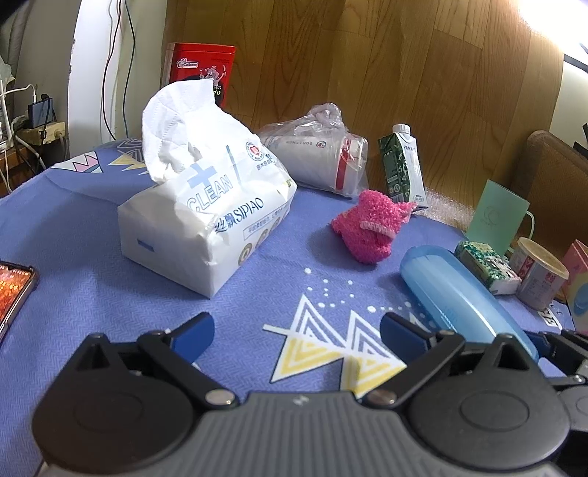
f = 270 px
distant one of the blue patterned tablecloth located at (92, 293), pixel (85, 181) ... pixel (85, 181)
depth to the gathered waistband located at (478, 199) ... not in this picture
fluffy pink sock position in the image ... (371, 229)
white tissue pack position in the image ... (210, 217)
